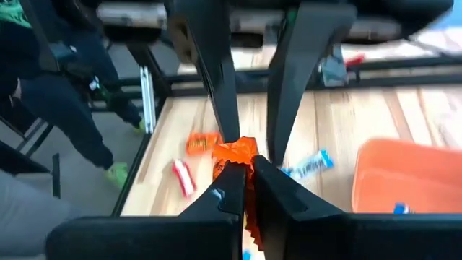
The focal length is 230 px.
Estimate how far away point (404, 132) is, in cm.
42.9
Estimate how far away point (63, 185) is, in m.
1.614
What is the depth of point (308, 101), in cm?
52.1
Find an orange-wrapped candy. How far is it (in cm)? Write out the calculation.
Location: (201, 141)
Opposite edges: (203, 133), (204, 151)
Span in pixels = √((204 - 203)² + (151 - 133)²) = 18 px
True span ≈ 4.1 cm
Depth = focal length · true span / span in pixels = 230 · 4.1 / 18 = 52.4 cm
